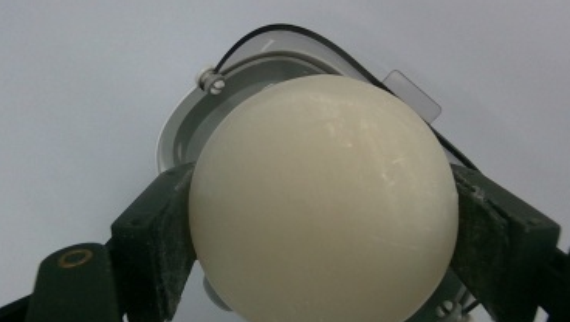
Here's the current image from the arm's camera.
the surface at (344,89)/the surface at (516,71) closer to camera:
surface at (344,89)
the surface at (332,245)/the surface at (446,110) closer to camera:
surface at (332,245)
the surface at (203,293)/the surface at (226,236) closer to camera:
surface at (226,236)
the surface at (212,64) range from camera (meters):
0.19
